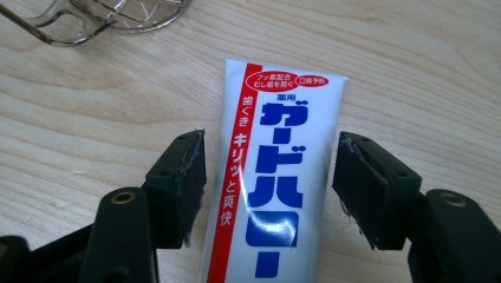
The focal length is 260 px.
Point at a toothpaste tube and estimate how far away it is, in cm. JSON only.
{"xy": [278, 171], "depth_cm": 9.7}
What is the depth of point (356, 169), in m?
0.084
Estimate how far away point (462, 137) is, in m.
0.135
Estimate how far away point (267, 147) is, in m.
0.101
